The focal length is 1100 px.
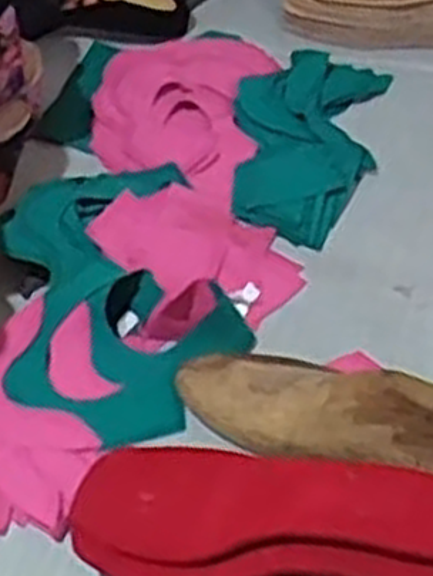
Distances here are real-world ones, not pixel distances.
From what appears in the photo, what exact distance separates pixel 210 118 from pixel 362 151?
0.14m

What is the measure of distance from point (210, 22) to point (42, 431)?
49.5 centimetres

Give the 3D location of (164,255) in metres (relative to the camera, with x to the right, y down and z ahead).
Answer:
(-0.041, -0.026, 0.867)

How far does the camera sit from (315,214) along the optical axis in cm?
90.5

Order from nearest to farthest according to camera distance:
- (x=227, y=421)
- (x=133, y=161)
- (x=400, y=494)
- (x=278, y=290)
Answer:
(x=400, y=494), (x=227, y=421), (x=278, y=290), (x=133, y=161)

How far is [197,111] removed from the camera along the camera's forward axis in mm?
983

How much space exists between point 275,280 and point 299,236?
0.170 feet

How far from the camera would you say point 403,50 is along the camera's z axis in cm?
103.0

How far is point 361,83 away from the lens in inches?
39.43

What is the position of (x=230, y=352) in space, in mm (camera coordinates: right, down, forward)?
(9, 46, 814)

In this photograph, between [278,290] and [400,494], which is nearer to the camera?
[400,494]

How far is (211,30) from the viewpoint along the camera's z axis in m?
1.09

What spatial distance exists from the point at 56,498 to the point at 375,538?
218 mm

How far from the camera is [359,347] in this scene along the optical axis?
2.699ft

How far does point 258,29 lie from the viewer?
3.573 ft

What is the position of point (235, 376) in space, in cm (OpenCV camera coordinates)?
(1.3, 6.0, 78.0)

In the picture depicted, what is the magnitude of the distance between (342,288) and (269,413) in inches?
5.86

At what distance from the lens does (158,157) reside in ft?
3.16

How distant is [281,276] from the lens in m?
0.87

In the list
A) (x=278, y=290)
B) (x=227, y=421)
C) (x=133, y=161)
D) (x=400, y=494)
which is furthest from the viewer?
(x=133, y=161)

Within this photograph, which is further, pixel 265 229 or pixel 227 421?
pixel 265 229

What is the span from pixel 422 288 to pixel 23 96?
368 mm

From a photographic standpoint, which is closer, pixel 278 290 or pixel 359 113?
pixel 278 290
